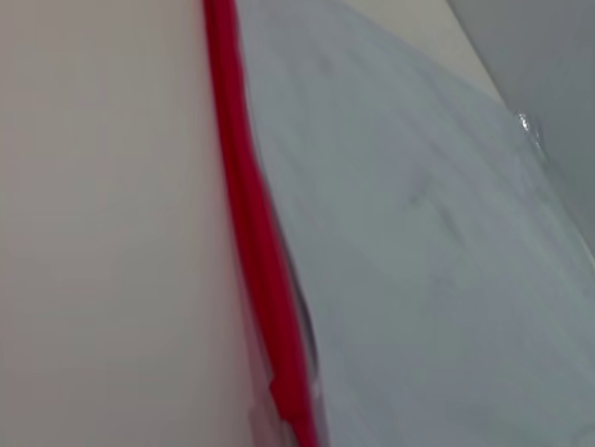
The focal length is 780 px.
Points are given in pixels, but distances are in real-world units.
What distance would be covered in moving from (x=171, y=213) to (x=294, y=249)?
4.4cm

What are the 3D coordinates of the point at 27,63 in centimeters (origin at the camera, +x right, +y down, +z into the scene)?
(-7.2, -4.3, 21.0)

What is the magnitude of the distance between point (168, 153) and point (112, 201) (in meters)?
0.032

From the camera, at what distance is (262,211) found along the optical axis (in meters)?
0.241

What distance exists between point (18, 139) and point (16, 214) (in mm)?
24

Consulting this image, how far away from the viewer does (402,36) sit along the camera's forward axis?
15.97 inches

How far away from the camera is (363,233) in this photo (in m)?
0.273

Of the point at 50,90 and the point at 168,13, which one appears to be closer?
the point at 50,90

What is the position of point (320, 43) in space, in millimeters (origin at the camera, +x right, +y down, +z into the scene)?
(9, -76, 336)

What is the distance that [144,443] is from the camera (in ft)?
0.549

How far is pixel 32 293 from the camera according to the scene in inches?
6.68

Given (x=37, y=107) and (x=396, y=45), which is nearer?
(x=37, y=107)

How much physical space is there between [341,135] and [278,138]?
0.129ft

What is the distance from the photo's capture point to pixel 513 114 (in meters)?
0.461

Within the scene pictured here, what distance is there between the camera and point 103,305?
0.181 m

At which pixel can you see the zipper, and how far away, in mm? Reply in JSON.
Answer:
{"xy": [255, 229], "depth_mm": 234}

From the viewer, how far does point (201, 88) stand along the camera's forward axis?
0.259 metres

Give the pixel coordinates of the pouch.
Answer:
(455, 294)

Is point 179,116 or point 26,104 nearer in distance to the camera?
point 26,104
